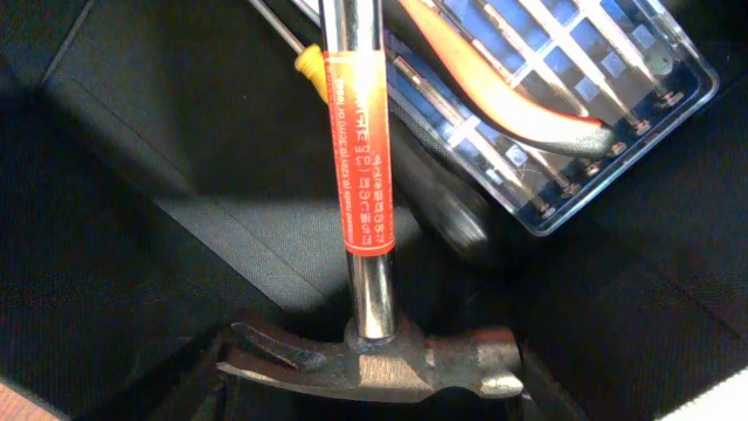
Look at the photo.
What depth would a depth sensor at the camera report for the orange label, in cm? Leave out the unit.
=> 6.0
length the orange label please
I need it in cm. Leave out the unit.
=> 3.5
